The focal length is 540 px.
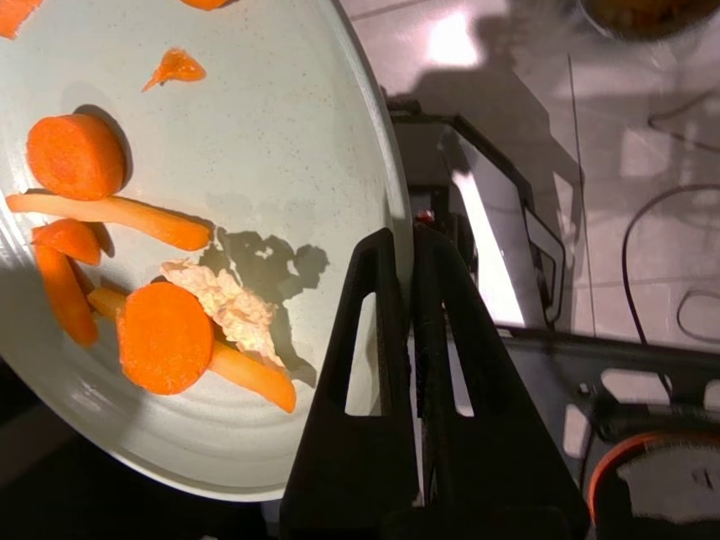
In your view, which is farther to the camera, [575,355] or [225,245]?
[575,355]

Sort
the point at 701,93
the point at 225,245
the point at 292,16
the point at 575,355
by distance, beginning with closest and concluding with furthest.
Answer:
the point at 292,16 < the point at 225,245 < the point at 575,355 < the point at 701,93

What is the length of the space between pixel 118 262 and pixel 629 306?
1.040 metres

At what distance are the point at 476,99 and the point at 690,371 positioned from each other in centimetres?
77.5

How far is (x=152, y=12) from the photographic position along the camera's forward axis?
0.505ft

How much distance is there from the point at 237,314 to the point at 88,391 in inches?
3.57

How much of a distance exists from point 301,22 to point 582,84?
90.1cm

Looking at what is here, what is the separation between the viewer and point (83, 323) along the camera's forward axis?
222mm

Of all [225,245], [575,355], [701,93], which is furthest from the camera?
[701,93]

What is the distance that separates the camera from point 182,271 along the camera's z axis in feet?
0.623

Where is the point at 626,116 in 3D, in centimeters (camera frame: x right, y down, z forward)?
(44.8, -25.8, 90.5)

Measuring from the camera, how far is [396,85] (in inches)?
39.62

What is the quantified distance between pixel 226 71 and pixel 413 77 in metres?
0.899

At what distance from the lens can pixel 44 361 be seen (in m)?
0.226

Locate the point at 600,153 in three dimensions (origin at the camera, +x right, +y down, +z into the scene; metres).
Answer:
(0.419, -0.203, 0.941)

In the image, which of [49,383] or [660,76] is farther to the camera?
[660,76]

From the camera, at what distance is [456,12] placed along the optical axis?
3.044 ft

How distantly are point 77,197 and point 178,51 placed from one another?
0.220ft

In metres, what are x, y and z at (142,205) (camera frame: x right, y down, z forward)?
(-0.077, -0.023, 0.189)

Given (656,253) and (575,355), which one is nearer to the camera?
(575,355)

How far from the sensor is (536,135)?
0.963 meters

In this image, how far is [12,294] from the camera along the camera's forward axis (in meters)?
0.223

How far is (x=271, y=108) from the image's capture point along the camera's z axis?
0.152 metres
